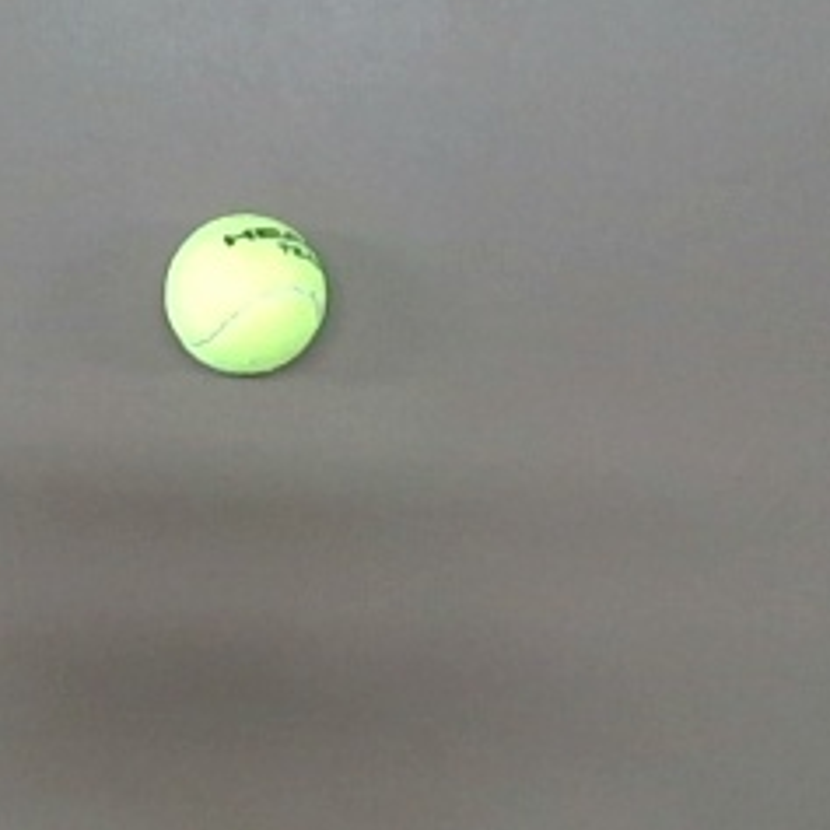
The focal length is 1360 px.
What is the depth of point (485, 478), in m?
0.609
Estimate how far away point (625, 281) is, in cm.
59.4
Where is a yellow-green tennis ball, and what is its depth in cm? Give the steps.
Position in the image: (243, 295)
Edges: (166, 294), (327, 294)
Apparent size = 327 - 166 = 161 px
Physical size ~ 6.5 cm
Distance = focal length * physical size / apparent size = 1360 * 6.5 / 161 = 54.9 cm
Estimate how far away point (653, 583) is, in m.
0.618
